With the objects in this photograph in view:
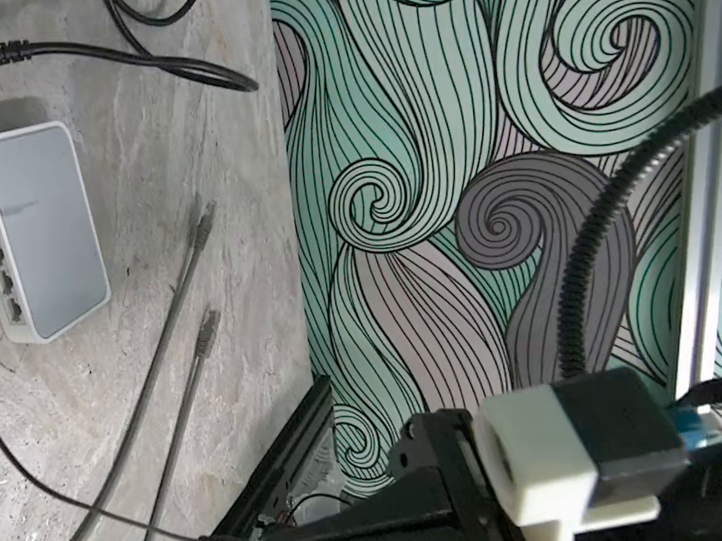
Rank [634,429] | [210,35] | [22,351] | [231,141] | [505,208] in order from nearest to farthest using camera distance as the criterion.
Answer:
[634,429], [22,351], [210,35], [231,141], [505,208]

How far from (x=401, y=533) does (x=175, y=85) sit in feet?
1.193

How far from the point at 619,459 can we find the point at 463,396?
63.4 centimetres

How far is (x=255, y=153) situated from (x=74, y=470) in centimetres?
37.8

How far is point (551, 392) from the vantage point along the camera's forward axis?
0.201 metres

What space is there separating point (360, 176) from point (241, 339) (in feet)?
0.972

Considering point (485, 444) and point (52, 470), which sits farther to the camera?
point (52, 470)

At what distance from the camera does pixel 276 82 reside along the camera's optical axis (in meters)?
0.667

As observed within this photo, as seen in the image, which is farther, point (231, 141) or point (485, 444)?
point (231, 141)

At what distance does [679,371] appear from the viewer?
2.381ft

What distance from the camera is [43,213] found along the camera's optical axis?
269 millimetres

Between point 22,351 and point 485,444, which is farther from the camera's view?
point 22,351

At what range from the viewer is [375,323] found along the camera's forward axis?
2.655ft

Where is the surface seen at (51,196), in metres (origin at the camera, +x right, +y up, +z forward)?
(-0.166, 0.039, 0.275)

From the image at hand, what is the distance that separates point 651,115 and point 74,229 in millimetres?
609

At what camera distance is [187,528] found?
0.436 metres

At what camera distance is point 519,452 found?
190mm

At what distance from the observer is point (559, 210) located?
29.01 inches

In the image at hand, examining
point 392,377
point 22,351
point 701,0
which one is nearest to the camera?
point 22,351

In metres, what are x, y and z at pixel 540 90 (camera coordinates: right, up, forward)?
(0.179, 0.180, 0.711)

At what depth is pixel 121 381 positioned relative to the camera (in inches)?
14.11

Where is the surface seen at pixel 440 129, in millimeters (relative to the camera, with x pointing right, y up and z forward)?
(83, 154, 738)

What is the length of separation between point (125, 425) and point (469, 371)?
0.529 meters
